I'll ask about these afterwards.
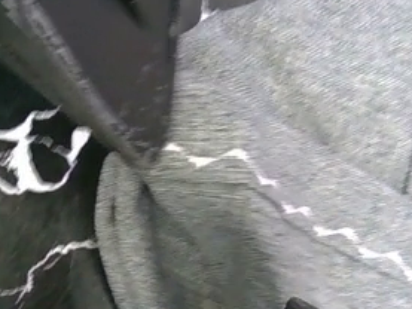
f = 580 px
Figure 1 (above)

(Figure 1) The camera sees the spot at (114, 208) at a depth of 198 millimeters.
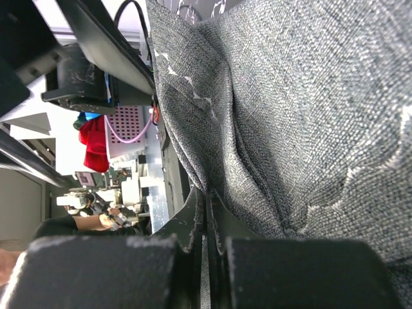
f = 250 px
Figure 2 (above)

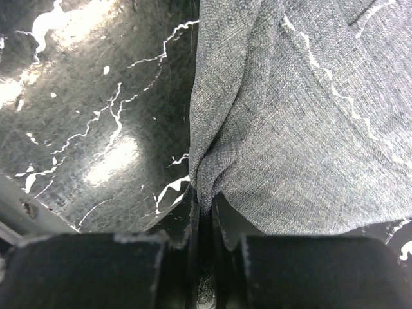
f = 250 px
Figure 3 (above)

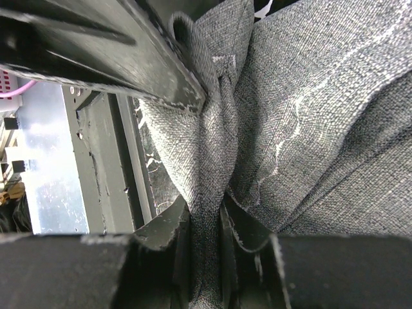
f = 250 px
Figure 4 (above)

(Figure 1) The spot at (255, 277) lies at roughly 190 millimeters from the camera.
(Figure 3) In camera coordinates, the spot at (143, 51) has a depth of 129 millimeters.
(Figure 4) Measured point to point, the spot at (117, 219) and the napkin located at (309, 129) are 225 millimeters apart.
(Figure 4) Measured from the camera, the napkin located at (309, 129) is 106 millimeters away.
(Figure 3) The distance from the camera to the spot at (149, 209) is 160 millimeters.
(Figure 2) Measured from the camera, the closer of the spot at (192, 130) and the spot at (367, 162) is the spot at (367, 162).
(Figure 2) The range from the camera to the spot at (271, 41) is 99 millimeters.
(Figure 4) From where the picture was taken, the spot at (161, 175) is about 202 millimeters away.
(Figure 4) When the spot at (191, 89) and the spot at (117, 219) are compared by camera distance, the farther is the spot at (117, 219).
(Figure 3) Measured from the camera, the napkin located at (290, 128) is 147 millimeters away.
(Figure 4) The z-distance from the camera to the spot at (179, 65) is 90 millimeters.
